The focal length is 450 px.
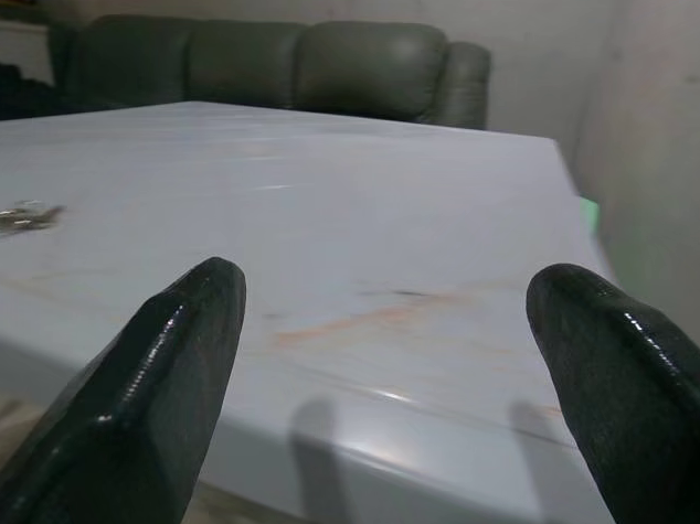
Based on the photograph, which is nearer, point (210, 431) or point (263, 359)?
point (210, 431)

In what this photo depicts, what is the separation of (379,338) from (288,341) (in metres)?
0.04

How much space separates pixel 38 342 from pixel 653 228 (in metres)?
0.93

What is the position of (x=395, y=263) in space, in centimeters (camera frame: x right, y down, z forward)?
(2.7, 0.1, 26.3)

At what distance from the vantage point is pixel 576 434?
0.275 feet

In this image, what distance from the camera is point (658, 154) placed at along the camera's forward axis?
2.726ft

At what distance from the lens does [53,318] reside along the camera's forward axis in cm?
19.4

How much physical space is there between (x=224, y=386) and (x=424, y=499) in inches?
3.01

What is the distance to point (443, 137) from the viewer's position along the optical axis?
0.72 meters

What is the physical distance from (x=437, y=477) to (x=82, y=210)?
0.30m

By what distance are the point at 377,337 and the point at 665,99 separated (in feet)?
3.13

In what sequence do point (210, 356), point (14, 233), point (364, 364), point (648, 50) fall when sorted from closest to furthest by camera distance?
point (210, 356) < point (364, 364) < point (14, 233) < point (648, 50)

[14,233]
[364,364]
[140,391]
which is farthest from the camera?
[14,233]

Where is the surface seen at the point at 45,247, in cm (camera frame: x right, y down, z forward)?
(-17.9, -0.8, 25.9)

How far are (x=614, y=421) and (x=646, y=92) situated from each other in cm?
114.6

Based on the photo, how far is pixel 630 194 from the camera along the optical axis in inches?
36.72

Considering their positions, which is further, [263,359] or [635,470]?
[263,359]

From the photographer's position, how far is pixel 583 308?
81mm

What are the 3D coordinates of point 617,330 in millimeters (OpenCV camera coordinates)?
(44, 11, 72)

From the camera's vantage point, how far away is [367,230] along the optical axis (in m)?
0.32

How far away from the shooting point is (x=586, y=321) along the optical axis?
0.261 ft

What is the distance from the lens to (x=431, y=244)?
29.6 centimetres

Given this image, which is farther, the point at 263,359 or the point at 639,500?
the point at 263,359
